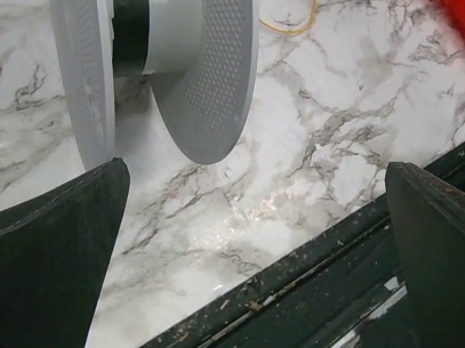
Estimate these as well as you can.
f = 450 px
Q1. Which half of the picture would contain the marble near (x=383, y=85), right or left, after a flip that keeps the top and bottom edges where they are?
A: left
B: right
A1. A: left

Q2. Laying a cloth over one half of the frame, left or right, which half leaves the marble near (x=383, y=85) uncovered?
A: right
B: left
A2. B: left

